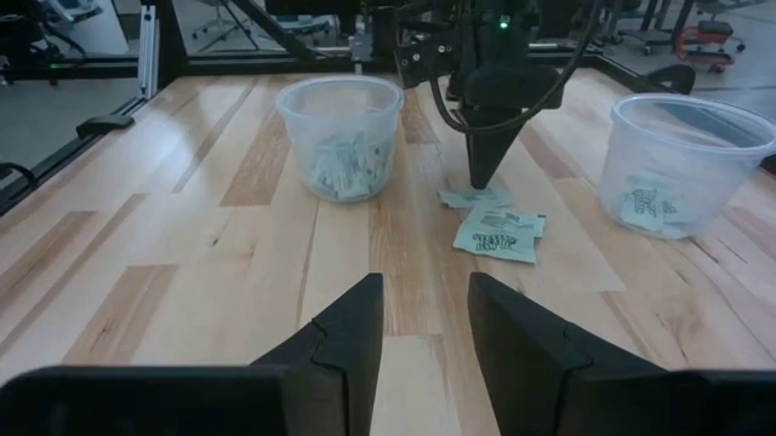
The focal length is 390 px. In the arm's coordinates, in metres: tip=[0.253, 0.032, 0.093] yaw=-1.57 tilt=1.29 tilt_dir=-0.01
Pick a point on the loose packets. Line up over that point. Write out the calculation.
Loose packets: at (496, 228)
Going straight down, the gripper lands: below the image
Offset right in the image ≈ 0.078 m
Offset up in the image ≈ 0.175 m
Image right, in the arm's axes = (cos(yaw), sin(yaw)) = (cos(-1.57), sin(-1.57)) = (0.001, -1.000)
Image up, in the arm's axes = (-sin(yaw), cos(yaw)) = (1.000, 0.001)
Move = offset right × image right + offset up × image up = 0.078 × (0.001, -1.000) + 0.175 × (1.000, 0.001) = (0.175, -0.078) m
New position = tip + move = (0.253, 0.032) + (0.175, -0.078) = (0.428, -0.046) m
Length of the move = √(0.175² + (-0.078)²) = 0.192 m
Lined up before moving (within 0.02 m)? 0.192 ≥ 0.02, so no
